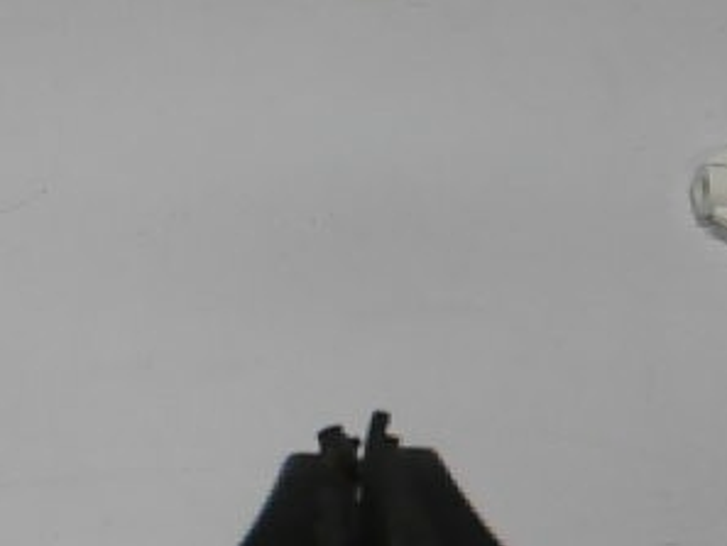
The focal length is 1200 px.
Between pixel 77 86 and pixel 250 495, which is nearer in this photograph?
pixel 250 495

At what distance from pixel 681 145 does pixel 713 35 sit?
6.1 cm

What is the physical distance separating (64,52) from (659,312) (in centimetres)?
22.6

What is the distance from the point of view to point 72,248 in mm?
383

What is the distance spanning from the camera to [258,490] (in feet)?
1.136

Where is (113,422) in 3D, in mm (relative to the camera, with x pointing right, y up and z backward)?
(-73, -44, -352)

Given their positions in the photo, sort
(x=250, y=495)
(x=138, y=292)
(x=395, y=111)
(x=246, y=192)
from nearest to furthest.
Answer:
(x=250, y=495) → (x=138, y=292) → (x=246, y=192) → (x=395, y=111)

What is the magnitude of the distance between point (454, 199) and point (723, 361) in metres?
0.103

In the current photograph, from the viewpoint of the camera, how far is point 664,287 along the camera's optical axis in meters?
0.400

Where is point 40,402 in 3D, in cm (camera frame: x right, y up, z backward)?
(-9.5, -3.8, -35.3)

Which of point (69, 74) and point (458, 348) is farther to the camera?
point (69, 74)

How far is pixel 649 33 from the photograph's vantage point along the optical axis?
0.466 meters

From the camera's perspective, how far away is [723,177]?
1.350ft

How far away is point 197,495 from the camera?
1.123ft

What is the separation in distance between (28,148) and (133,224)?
0.154ft

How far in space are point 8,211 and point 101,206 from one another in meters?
0.029

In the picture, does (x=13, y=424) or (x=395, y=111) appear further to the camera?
(x=395, y=111)

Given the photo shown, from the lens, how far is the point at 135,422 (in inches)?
13.89

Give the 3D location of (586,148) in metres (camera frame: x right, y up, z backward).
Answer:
(0.080, 0.045, -0.431)

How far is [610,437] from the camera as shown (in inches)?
14.49

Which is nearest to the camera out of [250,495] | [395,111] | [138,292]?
[250,495]

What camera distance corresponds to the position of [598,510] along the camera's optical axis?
354mm

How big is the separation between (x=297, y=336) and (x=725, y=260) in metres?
0.150
